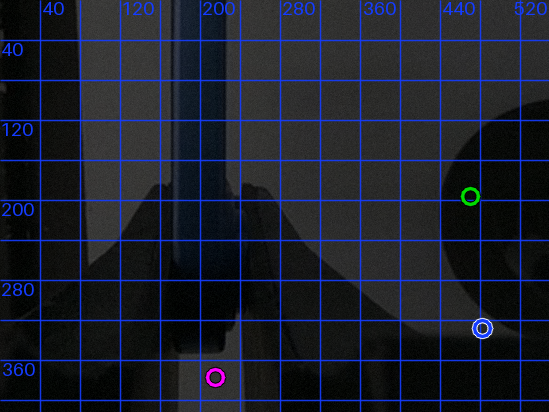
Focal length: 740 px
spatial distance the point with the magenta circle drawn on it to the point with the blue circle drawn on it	5.1 inches
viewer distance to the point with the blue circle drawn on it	14.1 inches
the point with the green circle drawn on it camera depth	13.6 inches
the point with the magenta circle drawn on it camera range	14.5 inches
